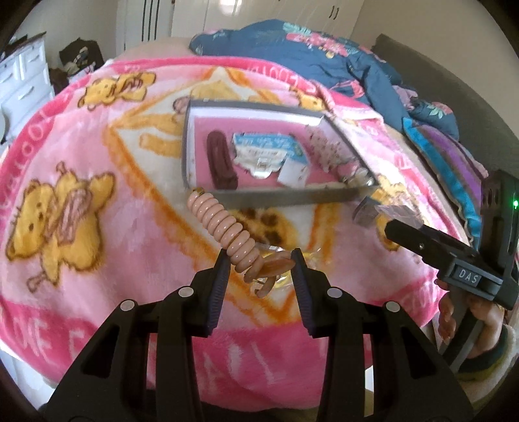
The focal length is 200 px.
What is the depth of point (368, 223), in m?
0.281
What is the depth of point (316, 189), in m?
0.250
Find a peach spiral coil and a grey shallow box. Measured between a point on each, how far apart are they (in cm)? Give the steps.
Peach spiral coil: at (222, 226), depth ≈ 11.3 cm
Grey shallow box: at (258, 197), depth ≈ 23.3 cm
Offset in the image plane ≈ 3.0 cm
Depth offset = 23.3 - 11.3 = 12.0 cm
Straight-line distance = √(offset in the image plane² + depth offset²) = √(3.0² + 12.0²) = 12.4 cm
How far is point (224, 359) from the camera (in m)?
0.140
